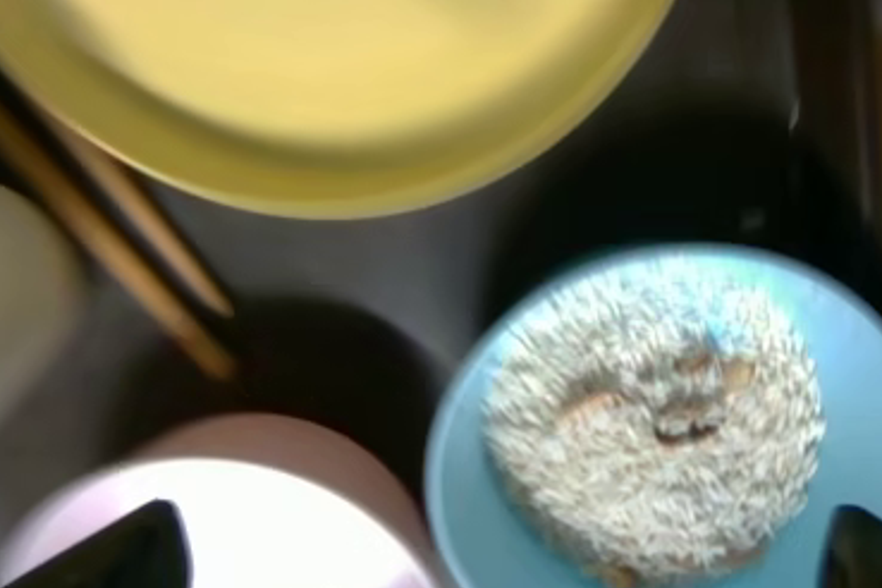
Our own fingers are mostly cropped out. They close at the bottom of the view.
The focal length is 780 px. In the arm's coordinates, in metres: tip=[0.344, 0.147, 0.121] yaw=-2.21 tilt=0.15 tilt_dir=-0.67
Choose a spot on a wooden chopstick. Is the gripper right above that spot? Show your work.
Wooden chopstick: at (27, 158)
Going straight down, the gripper lands at: (495, 279)
Gap right in the picture ≈ -0.129 m
Gap up in the picture ≈ 0.034 m
Picture right, in the arm's axes = (cos(yaw), sin(yaw)) = (cos(-2.21), sin(-2.21)) = (-0.597, -0.803)
Picture up, in the arm's axes = (-sin(yaw), cos(yaw)) = (0.803, -0.597)
Move = gap right × picture right + gap up × picture up = -0.129 × (-0.597, -0.803) + 0.034 × (0.803, -0.597) = (0.104, 0.083) m
Target = tip + move = (0.344, 0.147) + (0.104, 0.083) = (0.448, 0.230) m
Distance to move = √(0.104² + 0.083²) = 0.133 m
Lined up (within 0.02 m)? 0.133 ≥ 0.02, so no
